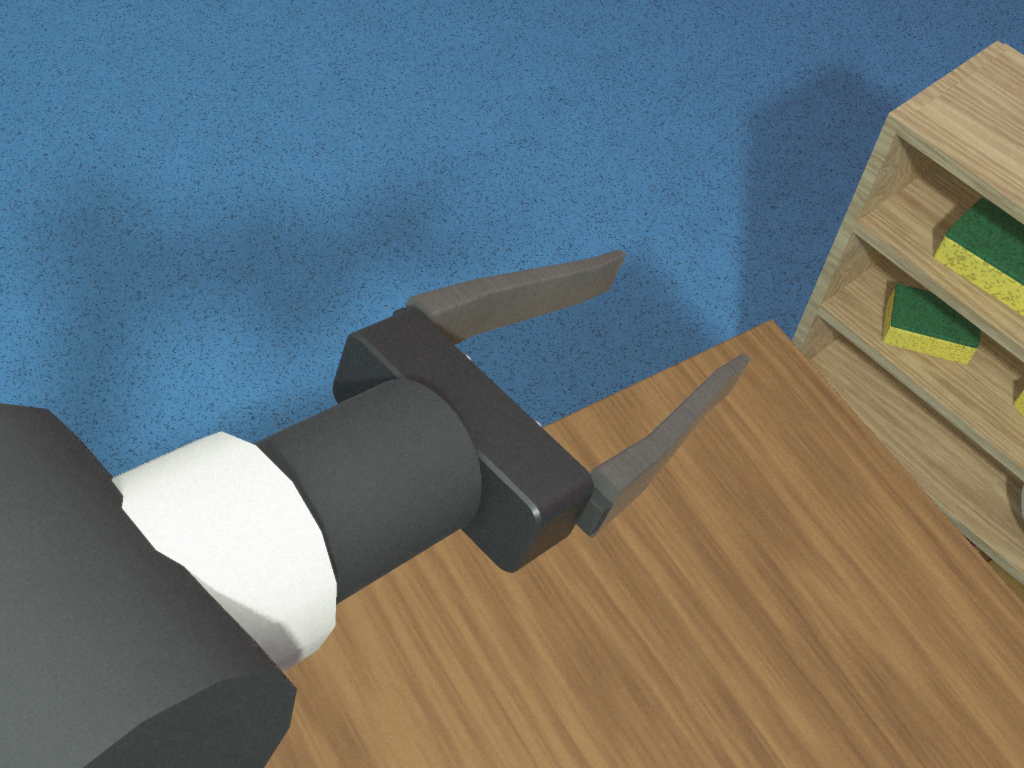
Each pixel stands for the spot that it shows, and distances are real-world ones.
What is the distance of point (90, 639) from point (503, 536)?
15.0 cm

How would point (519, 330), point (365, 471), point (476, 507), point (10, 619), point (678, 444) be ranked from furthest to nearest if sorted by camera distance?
point (519, 330), point (678, 444), point (476, 507), point (365, 471), point (10, 619)

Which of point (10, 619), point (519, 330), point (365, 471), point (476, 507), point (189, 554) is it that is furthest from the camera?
point (519, 330)

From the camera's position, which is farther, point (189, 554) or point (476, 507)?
point (476, 507)

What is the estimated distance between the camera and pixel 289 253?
6.227 feet

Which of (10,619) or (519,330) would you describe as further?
(519,330)

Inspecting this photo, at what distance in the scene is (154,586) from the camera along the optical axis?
0.276 m

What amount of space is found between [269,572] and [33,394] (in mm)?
1538

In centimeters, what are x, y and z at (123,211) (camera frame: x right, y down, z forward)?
(-62.0, -27.5, 192.5)

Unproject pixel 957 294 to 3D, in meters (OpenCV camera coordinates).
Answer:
(0.441, -0.089, 1.194)

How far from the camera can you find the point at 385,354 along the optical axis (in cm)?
39.1

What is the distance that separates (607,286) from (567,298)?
26 millimetres

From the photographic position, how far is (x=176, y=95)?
2.086 metres

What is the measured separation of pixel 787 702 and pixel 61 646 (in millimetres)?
570

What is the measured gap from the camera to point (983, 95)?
1161 mm

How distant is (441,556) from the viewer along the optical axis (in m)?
0.781

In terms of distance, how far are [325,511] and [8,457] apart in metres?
0.083

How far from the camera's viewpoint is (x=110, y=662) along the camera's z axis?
0.835 feet

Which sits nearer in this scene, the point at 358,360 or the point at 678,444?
the point at 358,360

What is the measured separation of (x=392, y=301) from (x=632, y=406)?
1.043 m

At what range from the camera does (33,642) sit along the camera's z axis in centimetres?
25.5

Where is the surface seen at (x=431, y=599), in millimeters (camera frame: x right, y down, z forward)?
(-51, 136, 763)

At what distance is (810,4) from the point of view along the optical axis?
7.730ft
